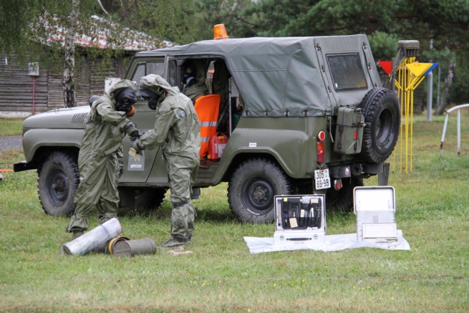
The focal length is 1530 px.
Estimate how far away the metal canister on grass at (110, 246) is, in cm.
1530.5
